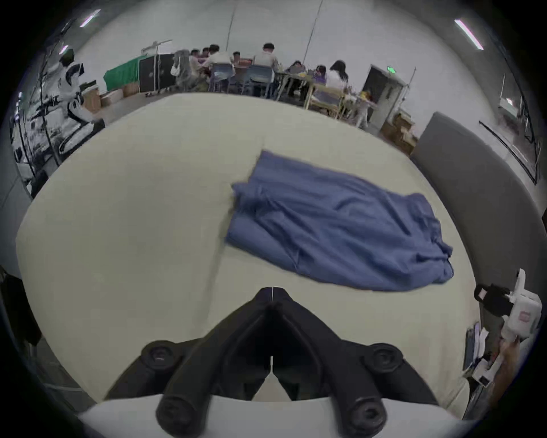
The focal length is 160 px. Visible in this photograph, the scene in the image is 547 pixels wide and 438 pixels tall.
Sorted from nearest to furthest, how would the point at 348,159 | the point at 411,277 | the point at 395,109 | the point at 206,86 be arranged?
1. the point at 411,277
2. the point at 348,159
3. the point at 206,86
4. the point at 395,109

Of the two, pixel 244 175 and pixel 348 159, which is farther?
pixel 348 159

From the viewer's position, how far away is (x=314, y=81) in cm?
212.4

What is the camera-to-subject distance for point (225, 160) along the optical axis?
0.341m

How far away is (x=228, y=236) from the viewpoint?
0.735 ft

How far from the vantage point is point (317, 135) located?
575 millimetres

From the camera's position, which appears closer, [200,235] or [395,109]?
[200,235]

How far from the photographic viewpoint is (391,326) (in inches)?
6.91

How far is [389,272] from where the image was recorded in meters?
0.235

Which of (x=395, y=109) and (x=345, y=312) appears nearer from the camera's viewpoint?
(x=345, y=312)

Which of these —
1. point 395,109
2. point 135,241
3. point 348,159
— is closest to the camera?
point 135,241

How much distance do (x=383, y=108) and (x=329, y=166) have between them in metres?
6.903

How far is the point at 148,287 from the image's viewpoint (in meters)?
0.154

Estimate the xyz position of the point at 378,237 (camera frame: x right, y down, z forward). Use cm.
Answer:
(20.9, 3.6, 28.0)

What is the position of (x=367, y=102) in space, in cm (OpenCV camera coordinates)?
(161.7, -200.8, 198.9)

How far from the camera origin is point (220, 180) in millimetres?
296

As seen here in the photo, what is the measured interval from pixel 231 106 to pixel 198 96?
392mm

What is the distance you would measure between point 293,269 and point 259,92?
11.684ft

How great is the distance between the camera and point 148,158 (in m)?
0.304

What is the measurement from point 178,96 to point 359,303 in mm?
1394

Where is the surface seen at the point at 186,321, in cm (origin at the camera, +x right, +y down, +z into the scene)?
(-10.0, 11.7, 14.5)

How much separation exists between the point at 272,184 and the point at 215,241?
0.161 meters

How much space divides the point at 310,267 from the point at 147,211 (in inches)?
10.92
